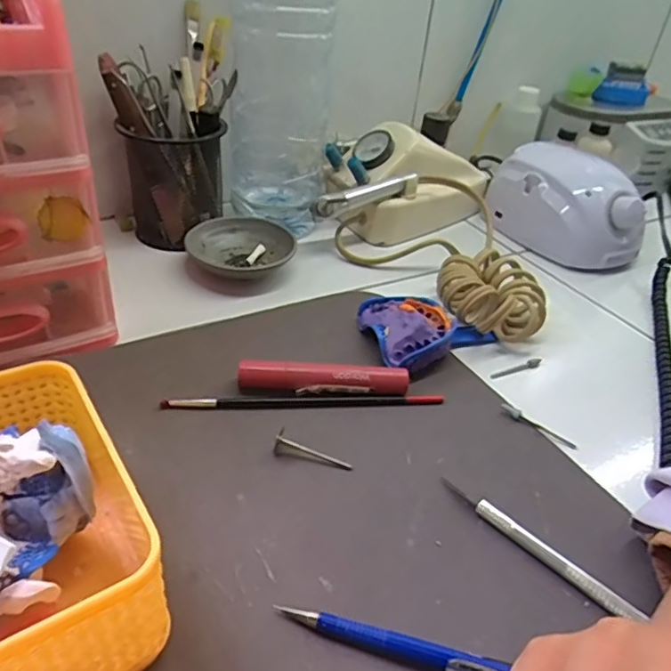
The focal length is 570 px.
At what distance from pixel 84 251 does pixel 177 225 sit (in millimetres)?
148

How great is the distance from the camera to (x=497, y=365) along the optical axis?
414 mm

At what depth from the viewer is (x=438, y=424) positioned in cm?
34.7

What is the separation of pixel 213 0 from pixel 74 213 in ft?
0.796

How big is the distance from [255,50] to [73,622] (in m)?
0.411

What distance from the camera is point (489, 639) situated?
0.247 meters

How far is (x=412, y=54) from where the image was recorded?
1.949 ft

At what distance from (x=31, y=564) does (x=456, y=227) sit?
515mm

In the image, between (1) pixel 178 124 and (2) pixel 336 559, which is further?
(1) pixel 178 124

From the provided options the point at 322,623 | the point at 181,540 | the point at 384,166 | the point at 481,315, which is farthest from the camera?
the point at 384,166

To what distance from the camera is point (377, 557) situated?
274 millimetres

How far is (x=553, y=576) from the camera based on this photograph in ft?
0.895

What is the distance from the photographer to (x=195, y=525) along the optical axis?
27.7cm

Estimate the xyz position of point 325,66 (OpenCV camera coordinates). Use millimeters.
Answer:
(-8, -217, 460)

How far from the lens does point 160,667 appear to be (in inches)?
8.84

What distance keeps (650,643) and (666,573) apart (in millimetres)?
144

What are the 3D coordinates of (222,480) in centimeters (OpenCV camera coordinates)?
(-5.9, 7.6, 30.0)

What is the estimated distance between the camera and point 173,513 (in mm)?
281

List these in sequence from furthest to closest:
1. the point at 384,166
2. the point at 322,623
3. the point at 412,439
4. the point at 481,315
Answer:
the point at 384,166
the point at 481,315
the point at 412,439
the point at 322,623

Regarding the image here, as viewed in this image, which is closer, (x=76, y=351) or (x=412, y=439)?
(x=412, y=439)

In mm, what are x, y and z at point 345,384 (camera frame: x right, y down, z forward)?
(6, 30, 355)

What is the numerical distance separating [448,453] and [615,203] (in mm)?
325

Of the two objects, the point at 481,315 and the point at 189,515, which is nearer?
the point at 189,515
